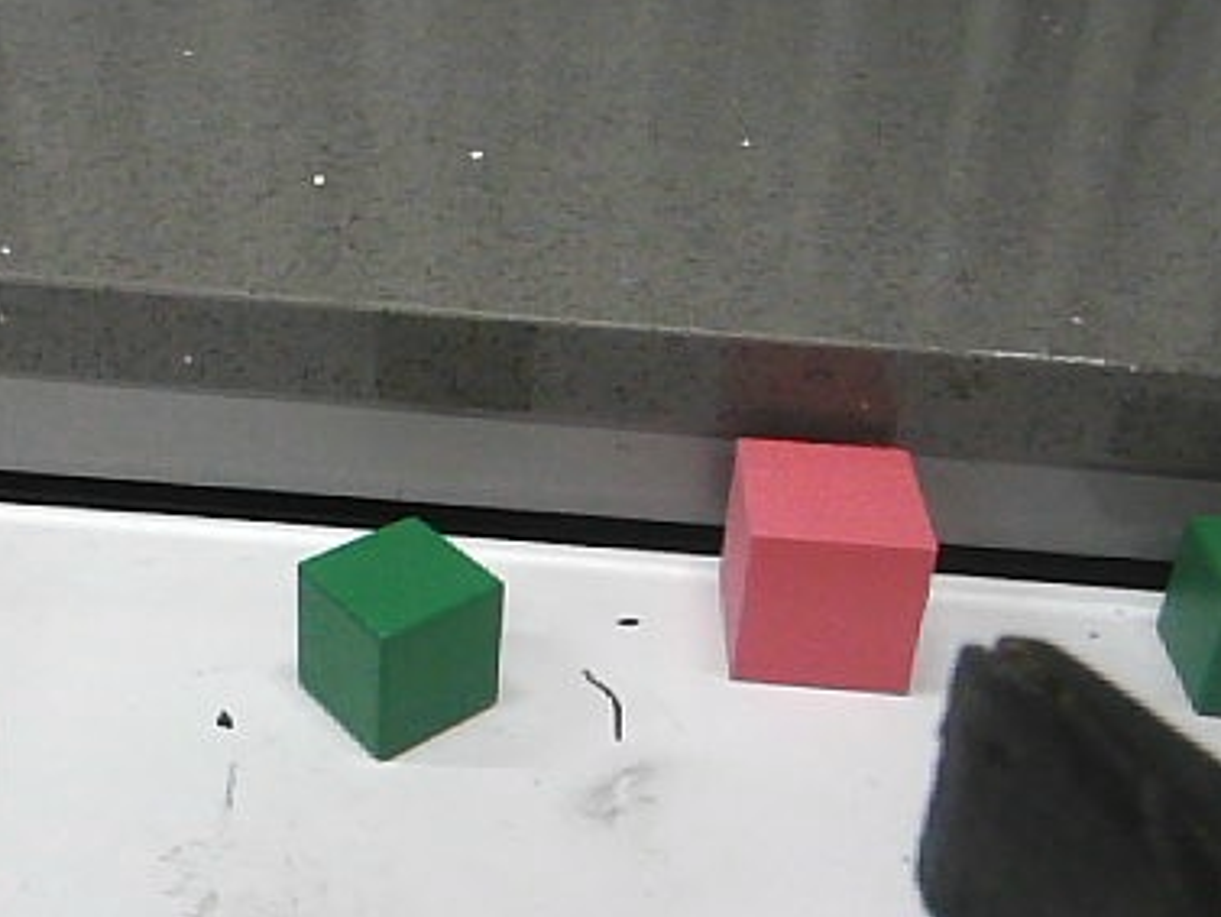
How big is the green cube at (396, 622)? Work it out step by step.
Real span ≈ 6.4 cm
Edge pixels: (357, 543), (448, 726)
Span in the image = √((448 - 357)² + (726 - 543)²) = 204 px
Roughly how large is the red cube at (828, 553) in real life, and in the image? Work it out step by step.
Real span ≈ 8.2 cm
Edge pixels: (820, 683), (836, 444)
Span in the image = √((836 - 820)² + (683 - 444)²) = 240 px
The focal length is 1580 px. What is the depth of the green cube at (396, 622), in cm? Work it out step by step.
Distance = focal length · real span / span in the image = 1580 · 6.4 / 204 = 49.6 cm
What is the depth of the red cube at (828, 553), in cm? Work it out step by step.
Distance = focal length · real span / span in the image = 1580 · 8.2 / 240 = 54.0 cm
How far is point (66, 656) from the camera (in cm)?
53.3
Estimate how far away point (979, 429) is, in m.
0.57
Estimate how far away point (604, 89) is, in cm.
77.9
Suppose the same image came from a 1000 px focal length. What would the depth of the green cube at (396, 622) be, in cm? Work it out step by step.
Distance = focal length · real span / span in the image = 1000 · 6.4 / 204 = 31.4 cm
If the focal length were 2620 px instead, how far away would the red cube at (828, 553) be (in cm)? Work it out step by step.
Distance = focal length · real span / span in the image = 2620 · 8.2 / 240 = 89.5 cm
